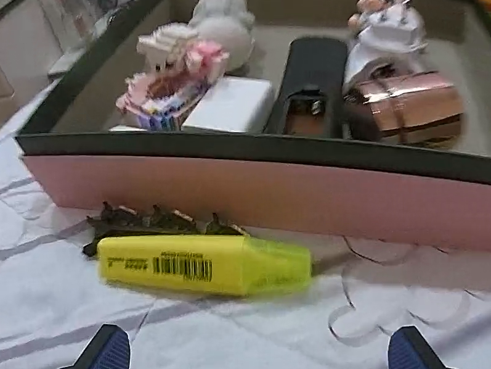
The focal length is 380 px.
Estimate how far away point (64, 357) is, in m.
0.16
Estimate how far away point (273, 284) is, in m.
0.17
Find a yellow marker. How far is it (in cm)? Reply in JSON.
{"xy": [203, 263], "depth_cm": 16.6}
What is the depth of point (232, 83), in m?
0.22
